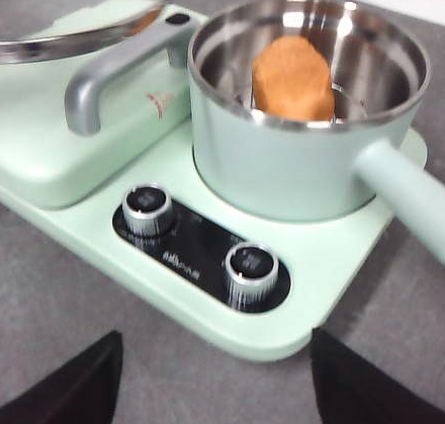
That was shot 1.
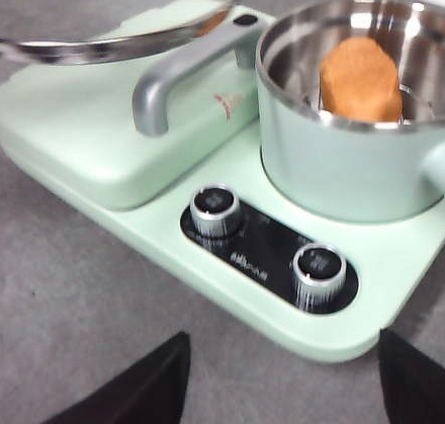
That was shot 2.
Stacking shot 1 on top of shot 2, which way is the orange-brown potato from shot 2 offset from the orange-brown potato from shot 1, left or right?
right
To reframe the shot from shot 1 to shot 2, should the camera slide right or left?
left
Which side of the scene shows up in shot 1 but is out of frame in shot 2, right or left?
right
